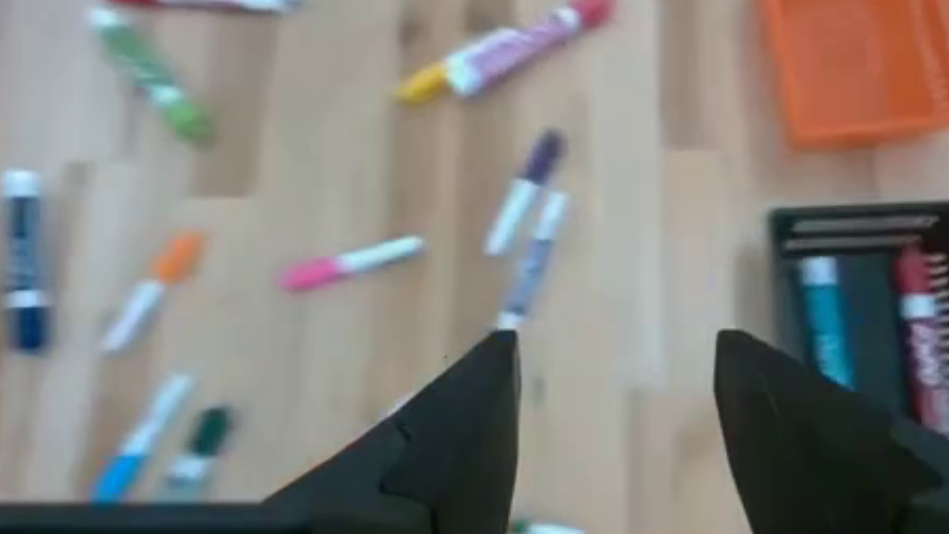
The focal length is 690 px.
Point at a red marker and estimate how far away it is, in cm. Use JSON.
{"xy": [933, 403], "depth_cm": 36.7}
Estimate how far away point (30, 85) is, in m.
0.48
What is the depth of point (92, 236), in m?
0.45
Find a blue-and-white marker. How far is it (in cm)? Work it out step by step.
Position in the image: (24, 297)
Edge pixels: (25, 172), (28, 350)
Span in pixels = sqrt((28 - 25)^2 + (350 - 172)^2) = 178 px
Real span: about 11.6 cm
Depth = focal length * real span / span in pixels = 690 * 11.6 / 178 = 45.0 cm
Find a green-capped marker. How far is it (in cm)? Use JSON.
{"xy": [128, 47], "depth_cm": 46.4}
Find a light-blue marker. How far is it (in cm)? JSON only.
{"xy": [818, 265], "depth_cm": 38.9}
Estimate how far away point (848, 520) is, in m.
0.07
